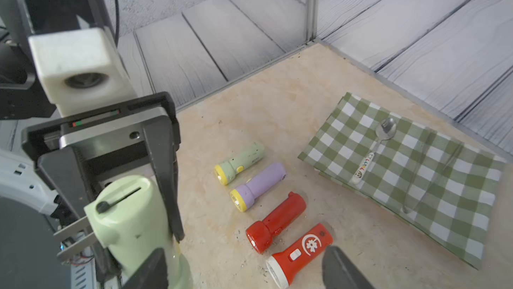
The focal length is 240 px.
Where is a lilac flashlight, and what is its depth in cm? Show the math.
Location: (245, 193)
Opposite edges: (234, 203), (284, 169)
Size in pixels = sqrt((284 - 234)**2 + (203 - 169)**2) = 60 px
Actual size ~ 12.0 cm
Depth = focal length * actual size / size in pixels = 240 * 12.0 / 60 = 48.0 cm
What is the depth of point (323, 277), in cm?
9.1
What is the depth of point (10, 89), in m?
0.210
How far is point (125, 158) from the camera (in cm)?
18.3
